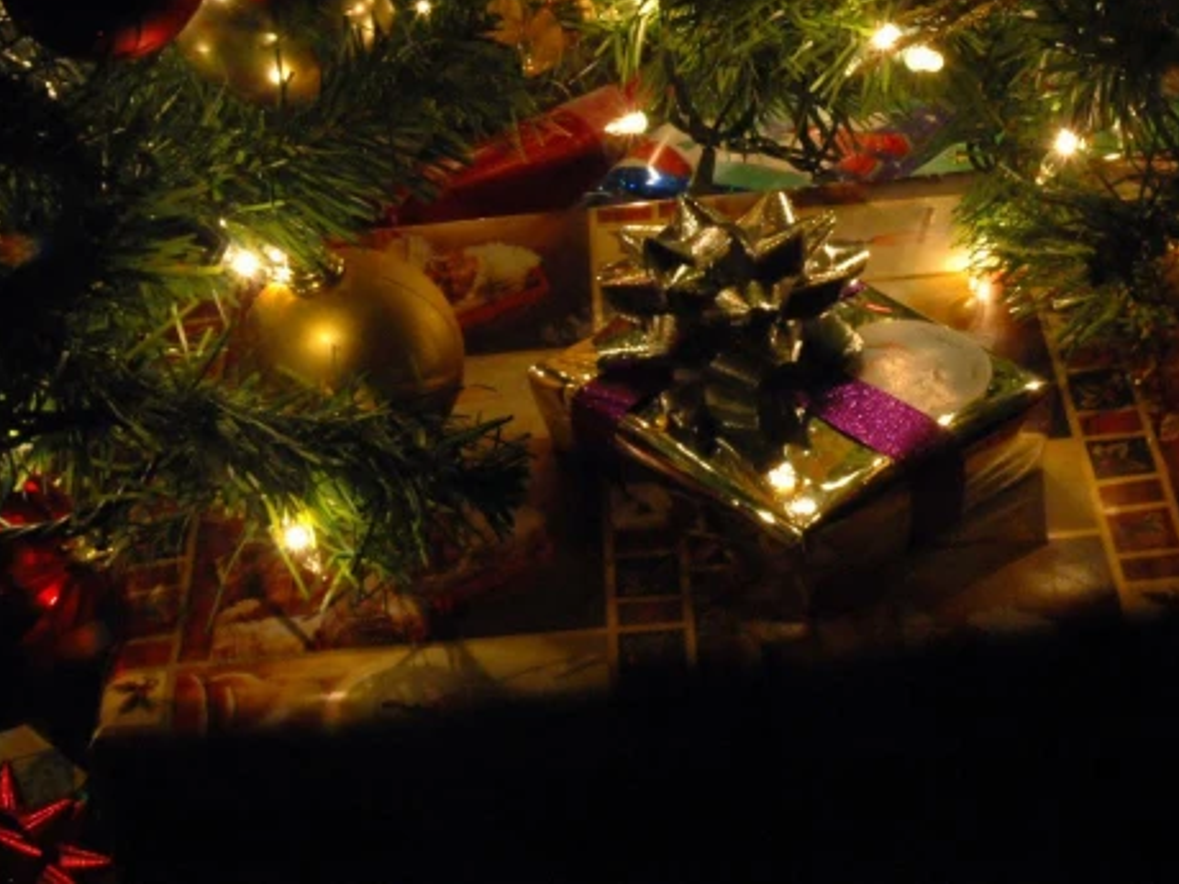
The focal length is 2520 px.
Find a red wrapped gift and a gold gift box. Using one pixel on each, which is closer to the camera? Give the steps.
Red wrapped gift: pixel (526, 165), depth ≈ 105.4 cm
Gold gift box: pixel (836, 459), depth ≈ 79.4 cm
Depths: 79.4 < 105.4
Closer to the camera: gold gift box
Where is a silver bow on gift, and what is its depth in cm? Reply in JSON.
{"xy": [734, 319], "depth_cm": 80.9}
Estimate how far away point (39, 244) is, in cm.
72.1
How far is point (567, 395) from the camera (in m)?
0.830
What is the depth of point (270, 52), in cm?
76.9
